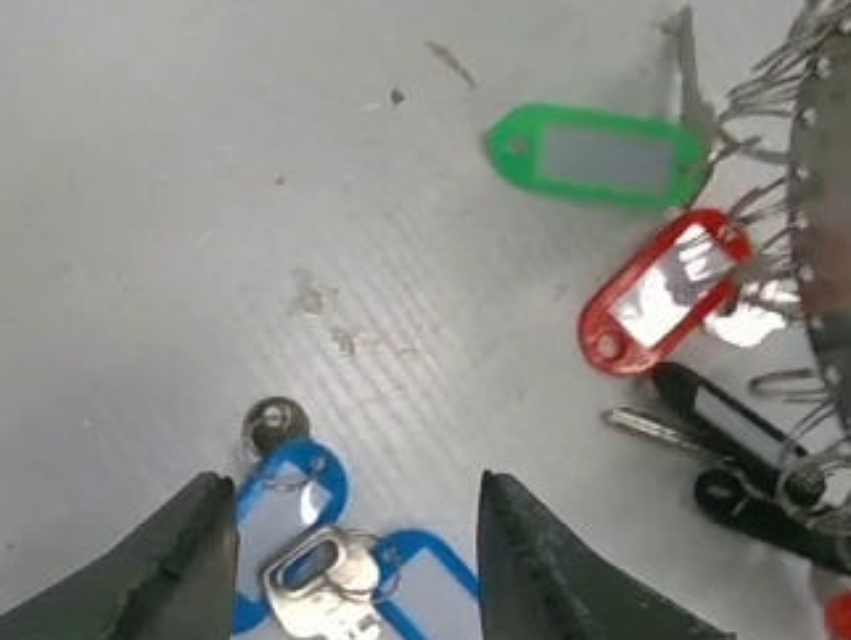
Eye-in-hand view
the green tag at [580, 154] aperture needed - 2 centimetres
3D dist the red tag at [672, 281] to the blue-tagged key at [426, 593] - 10 centimetres
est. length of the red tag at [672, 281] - 5 centimetres
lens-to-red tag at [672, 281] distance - 25 centimetres
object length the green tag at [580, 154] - 6 centimetres
